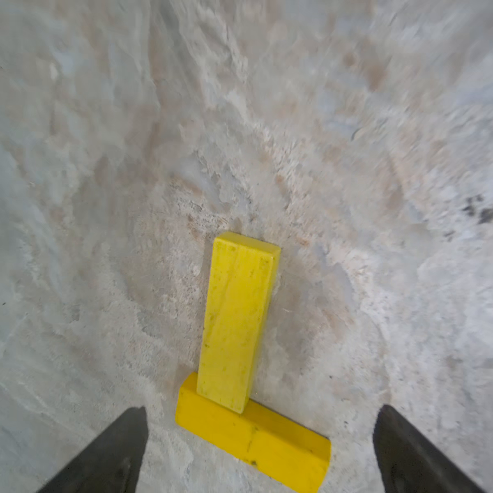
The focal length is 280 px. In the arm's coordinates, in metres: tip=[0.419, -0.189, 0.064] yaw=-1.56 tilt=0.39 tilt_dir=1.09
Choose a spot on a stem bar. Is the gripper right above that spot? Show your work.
Stem bar: pixel (238, 319)
Where the gripper would land: (291, 342)
Error right in the image ≈ -0.021 m
Error up in the image ≈ 0.015 m
Image right, in the arm's axes = (cos(yaw), sin(yaw)) = (cos(-1.56), sin(-1.56)) = (0.011, -1.000)
Image up, in the arm's axes = (-sin(yaw), cos(yaw)) = (1.000, 0.011)
Move = error right × image right + error up × image up = -0.021 × (0.011, -1.000) + 0.015 × (1.000, 0.011) = (0.015, 0.021) m
Goal = tip + move = (0.419, -0.189) + (0.015, 0.021) = (0.434, -0.168) m
Length of the move = √(0.015² + 0.021²) = 0.026 m
Lined up (within 0.02 m)? 0.026 ≥ 0.02, so no
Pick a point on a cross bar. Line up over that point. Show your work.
Cross bar: pixel (252, 442)
Where the gripper would land: (291, 342)
Error right in the image ≈ -0.016 m
Error up in the image ≈ -0.052 m
Image right, in the arm's axes = (cos(yaw), sin(yaw)) = (cos(-1.56), sin(-1.56)) = (0.011, -1.000)
Image up, in the arm's axes = (-sin(yaw), cos(yaw)) = (1.000, 0.011)
Move = error right × image right + error up × image up = -0.016 × (0.011, -1.000) + (-0.052) × (1.000, 0.011) = (-0.052, 0.015) m
Goal = tip + move = (0.419, -0.189) + (-0.052, 0.015) = (0.367, -0.174) m
Length of the move = √((-0.052)² + 0.015²) = 0.054 m
Lined up to begin with (within 0.02 m)? 0.054 ≥ 0.02, so no
